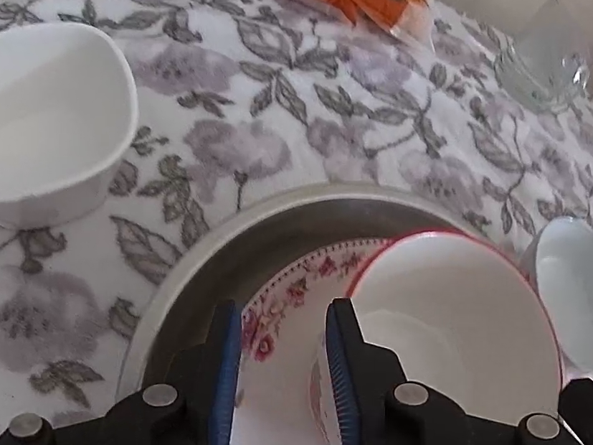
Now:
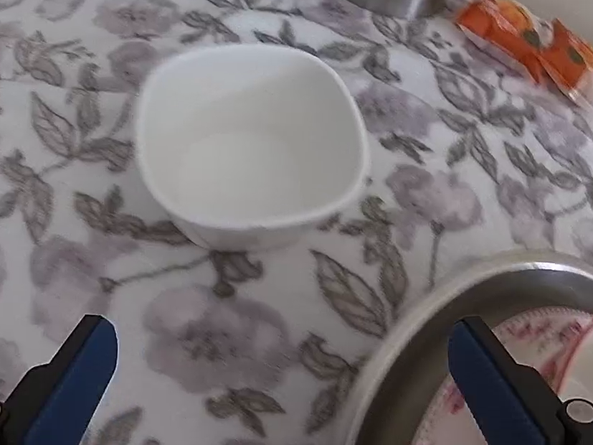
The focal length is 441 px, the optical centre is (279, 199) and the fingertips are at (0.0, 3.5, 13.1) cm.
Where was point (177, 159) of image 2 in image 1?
out of view
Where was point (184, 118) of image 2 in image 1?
out of view
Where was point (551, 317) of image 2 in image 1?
[355, 250]
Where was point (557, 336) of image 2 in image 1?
[353, 267]
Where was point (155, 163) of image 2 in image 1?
out of view
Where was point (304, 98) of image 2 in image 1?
[83, 70]
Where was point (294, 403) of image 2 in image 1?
[110, 369]
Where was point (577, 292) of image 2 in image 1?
[387, 221]
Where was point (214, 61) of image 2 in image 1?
out of view
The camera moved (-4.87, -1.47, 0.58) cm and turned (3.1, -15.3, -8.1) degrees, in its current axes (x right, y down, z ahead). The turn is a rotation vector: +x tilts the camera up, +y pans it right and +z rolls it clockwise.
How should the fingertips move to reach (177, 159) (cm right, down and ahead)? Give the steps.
In image 1: out of view, so can't triangulate
Depth ≈ 26.1 cm
Right of the camera ≈ -6.2 cm
Down from the camera ≈ -2.4 cm
From the fingertips = (right, down, depth) - fingertips = (-6.2, -2.4, 26.1) - (0.0, 3.5, 13.1) = (-6.2, -5.9, 13.0) cm
Would closing now pinch that exact spot? no
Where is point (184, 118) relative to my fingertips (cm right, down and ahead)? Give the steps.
In image 1: out of view, so can't triangulate
Depth ≈ 24.8 cm
Right of the camera ≈ -5.5 cm
Down from the camera ≈ -4.7 cm
From the fingertips = (right, down, depth) - fingertips = (-5.5, -4.7, 24.8) - (0.0, 3.5, 13.1) = (-5.5, -8.2, 11.7) cm
Would closing now pinch that exact spot? no
